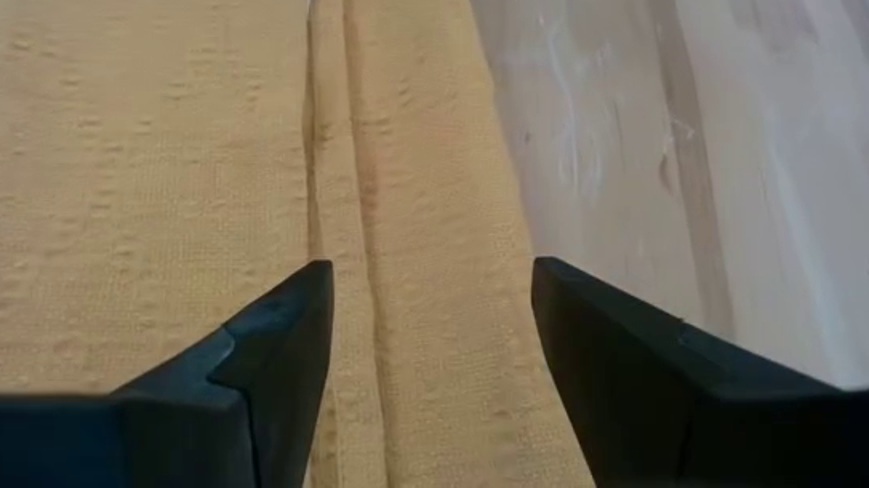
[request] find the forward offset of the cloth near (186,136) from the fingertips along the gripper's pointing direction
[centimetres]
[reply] 9.4 centimetres
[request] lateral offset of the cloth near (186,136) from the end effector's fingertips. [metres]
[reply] 0.085 metres left
